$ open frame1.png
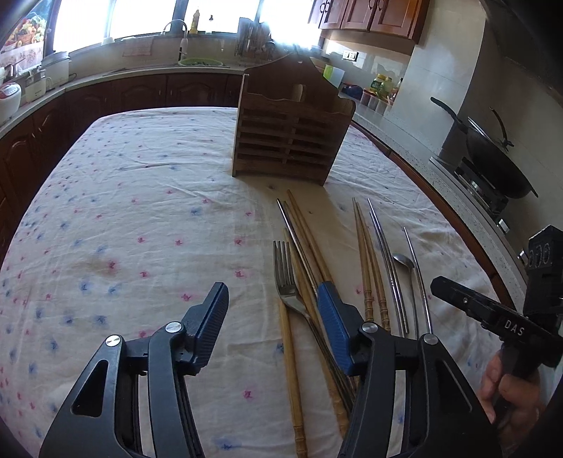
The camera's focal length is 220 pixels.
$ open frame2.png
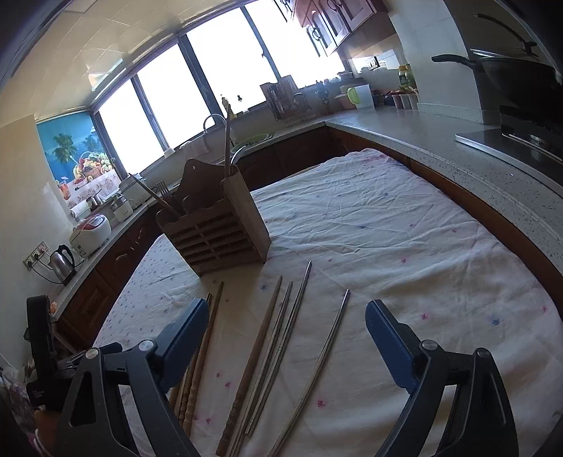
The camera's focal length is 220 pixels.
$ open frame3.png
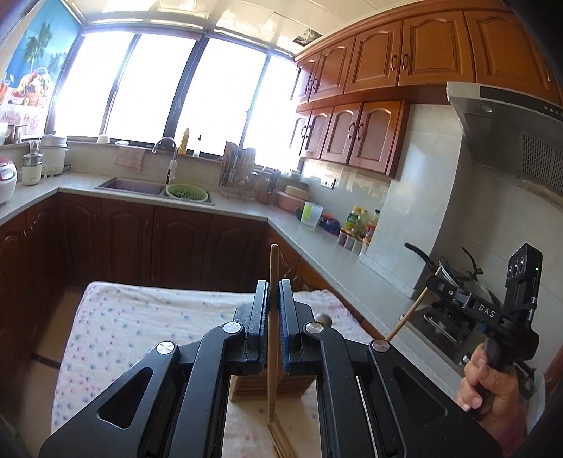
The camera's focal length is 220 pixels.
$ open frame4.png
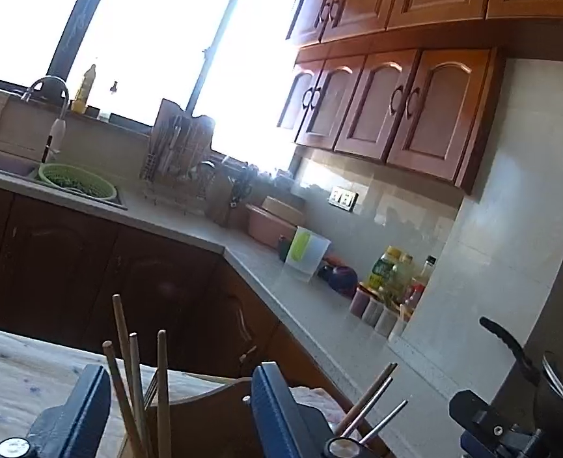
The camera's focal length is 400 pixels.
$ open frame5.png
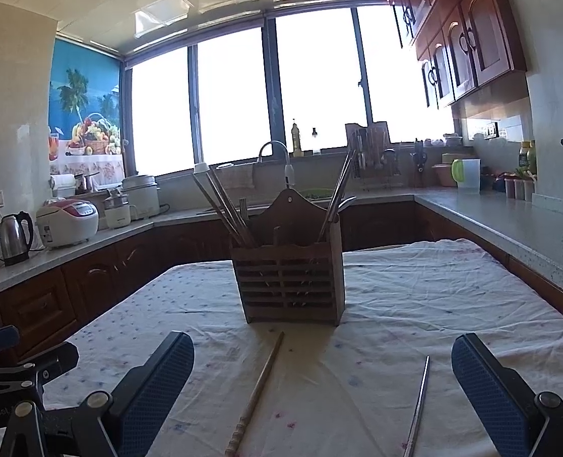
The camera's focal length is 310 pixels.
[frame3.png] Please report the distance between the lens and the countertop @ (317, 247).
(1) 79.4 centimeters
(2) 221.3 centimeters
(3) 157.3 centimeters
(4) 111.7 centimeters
4
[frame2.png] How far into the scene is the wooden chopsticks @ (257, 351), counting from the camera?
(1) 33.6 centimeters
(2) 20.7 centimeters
2
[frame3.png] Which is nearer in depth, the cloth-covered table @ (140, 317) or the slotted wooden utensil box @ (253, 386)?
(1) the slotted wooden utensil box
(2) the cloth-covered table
1
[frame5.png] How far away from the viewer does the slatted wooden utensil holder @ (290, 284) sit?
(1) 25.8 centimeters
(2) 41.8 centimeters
2
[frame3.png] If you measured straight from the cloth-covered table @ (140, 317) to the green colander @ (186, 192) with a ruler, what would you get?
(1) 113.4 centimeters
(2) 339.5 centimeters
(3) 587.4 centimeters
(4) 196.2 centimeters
1
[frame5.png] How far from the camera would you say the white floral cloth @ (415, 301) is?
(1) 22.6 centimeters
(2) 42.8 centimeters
2
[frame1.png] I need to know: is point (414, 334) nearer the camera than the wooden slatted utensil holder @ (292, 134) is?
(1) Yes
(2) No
1
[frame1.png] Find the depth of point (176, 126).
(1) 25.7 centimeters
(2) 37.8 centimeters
2
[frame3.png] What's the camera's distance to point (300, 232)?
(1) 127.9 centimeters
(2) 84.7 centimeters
1
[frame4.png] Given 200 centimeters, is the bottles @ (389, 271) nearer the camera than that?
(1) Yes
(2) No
1
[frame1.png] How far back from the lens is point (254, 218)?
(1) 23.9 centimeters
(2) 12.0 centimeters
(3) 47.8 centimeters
1
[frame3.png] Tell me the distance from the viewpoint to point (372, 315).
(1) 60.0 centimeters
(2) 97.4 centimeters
1
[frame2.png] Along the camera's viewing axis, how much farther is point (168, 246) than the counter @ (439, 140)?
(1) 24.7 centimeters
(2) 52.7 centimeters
1
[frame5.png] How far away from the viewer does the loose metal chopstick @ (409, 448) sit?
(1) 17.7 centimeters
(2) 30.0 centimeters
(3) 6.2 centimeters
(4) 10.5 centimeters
1
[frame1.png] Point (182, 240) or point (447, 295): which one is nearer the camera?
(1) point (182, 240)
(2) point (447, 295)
2
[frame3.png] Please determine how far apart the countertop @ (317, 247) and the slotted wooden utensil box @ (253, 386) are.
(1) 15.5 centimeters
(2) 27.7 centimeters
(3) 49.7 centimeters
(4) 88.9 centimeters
4
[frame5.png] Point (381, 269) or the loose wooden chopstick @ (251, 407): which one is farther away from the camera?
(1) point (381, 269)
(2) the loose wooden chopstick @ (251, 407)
1
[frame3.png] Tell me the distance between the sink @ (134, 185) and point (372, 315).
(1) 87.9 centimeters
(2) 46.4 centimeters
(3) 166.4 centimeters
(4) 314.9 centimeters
3
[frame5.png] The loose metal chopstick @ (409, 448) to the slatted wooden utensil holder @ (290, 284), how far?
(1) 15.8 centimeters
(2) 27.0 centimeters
2
